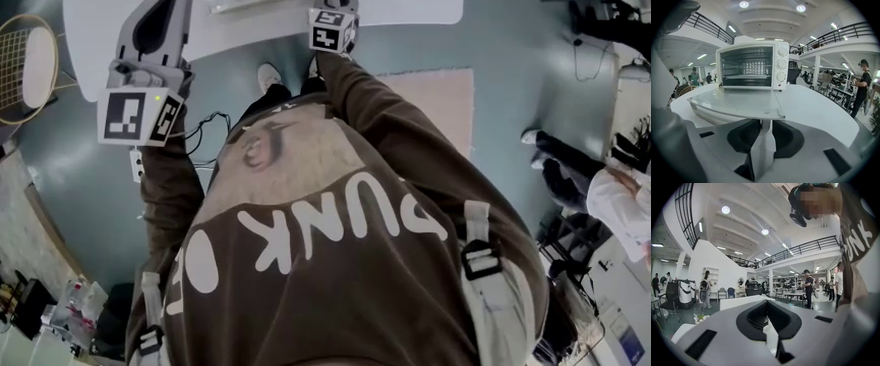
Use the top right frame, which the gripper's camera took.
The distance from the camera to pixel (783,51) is 21.5cm.
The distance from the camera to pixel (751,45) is 20.9cm.
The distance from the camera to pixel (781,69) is 24.8cm.
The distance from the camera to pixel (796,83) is 114.7cm.
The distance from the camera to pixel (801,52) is 375.1cm.
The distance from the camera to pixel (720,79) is 27.5cm.
